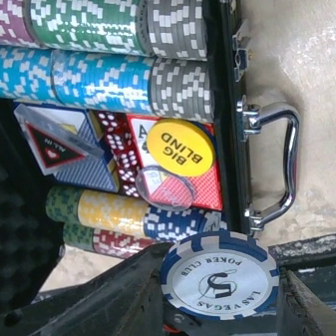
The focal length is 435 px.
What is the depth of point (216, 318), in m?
0.154
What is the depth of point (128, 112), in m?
0.288
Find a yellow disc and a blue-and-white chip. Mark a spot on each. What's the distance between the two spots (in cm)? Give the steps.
Yellow disc: pixel (181, 147), depth ≈ 30.2 cm
Blue-and-white chip: pixel (220, 280), depth ≈ 14.3 cm
Gap in the image plane ≈ 7.3 cm
Depth gap = 30.2 − 14.3 = 15.9 cm
Total distance = √(gap in the image plane² + depth gap²) = √(7.3² + 15.9²) = 17.5 cm
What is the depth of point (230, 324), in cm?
57.3
